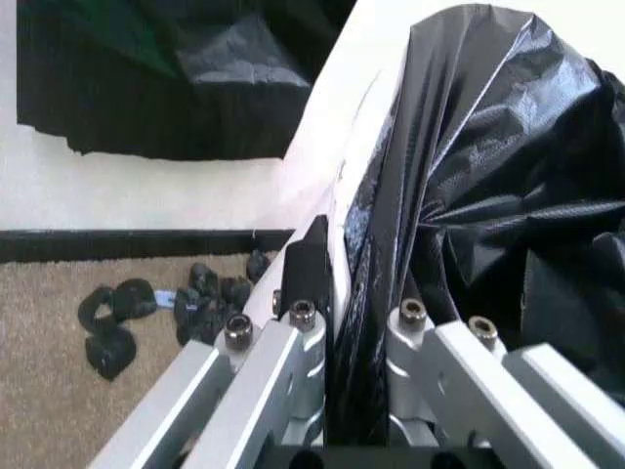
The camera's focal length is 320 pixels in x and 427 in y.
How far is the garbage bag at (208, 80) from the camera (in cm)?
35.9
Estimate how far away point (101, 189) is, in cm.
46.3
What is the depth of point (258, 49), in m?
0.39
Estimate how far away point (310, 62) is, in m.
0.44
